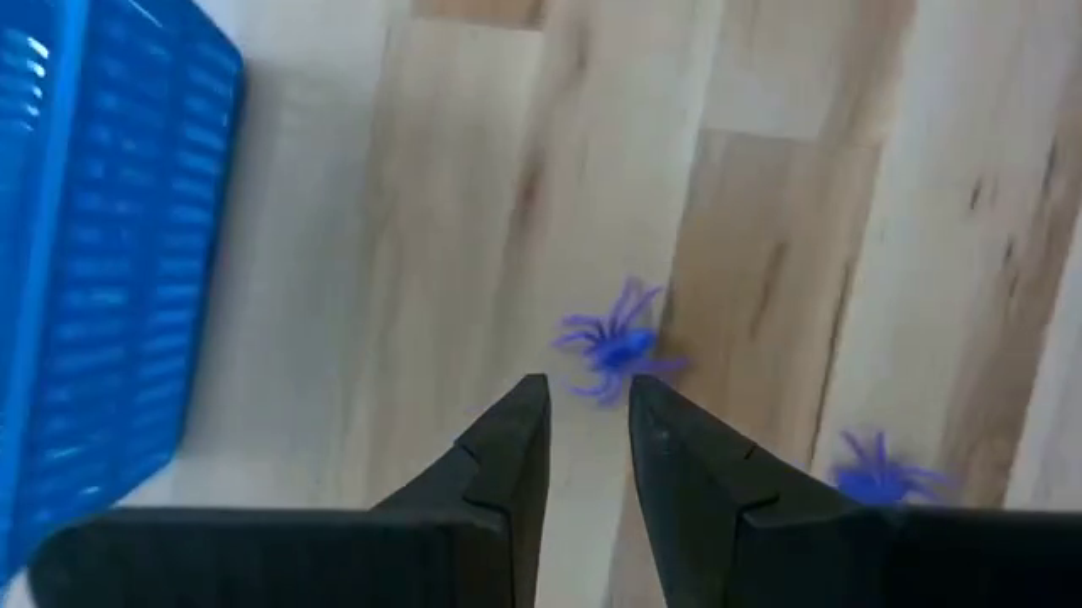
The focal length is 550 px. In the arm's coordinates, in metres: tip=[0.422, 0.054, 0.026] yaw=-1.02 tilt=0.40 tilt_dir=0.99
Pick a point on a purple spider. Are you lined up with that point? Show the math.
Purple spider: at (617, 343)
Spot straight below the gripper: (607, 382)
Offset right in the picture ≈ 0.003 m
Offset up in the picture ≈ 0.011 m
Picture right, in the arm's axes = (cos(yaw), sin(yaw)) = (cos(-1.02), sin(-1.02)) = (0.523, -0.852)
Picture up, in the arm's axes = (-sin(yaw), cos(yaw)) = (0.852, 0.523)
Move = offset right × picture right + offset up × picture up = 0.003 × (0.523, -0.852) + 0.011 × (0.852, 0.523) = (0.011, 0.003) m
Goal = tip + move = (0.422, 0.054) + (0.011, 0.003) = (0.433, 0.057) m
Distance to move = √(0.011² + 0.003²) = 0.011 m
Lined up (within 0.02 m)? 0.011 < 0.02, so yes
